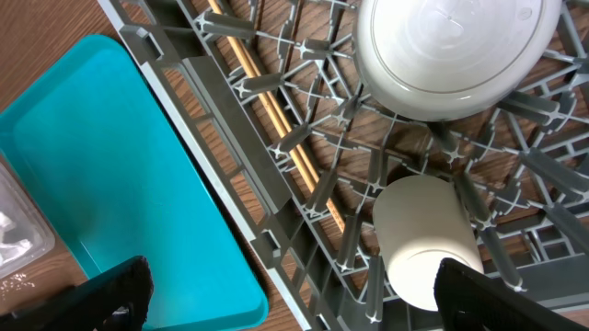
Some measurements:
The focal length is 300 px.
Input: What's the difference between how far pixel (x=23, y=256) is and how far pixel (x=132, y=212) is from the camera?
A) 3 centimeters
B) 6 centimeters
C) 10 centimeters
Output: C
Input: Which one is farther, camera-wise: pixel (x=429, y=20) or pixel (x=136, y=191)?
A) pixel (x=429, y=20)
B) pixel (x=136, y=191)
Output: B
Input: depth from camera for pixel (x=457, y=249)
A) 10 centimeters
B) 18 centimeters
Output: B
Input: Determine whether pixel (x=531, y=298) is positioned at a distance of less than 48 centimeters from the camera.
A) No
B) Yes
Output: B
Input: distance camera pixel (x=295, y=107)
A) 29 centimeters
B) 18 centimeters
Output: A
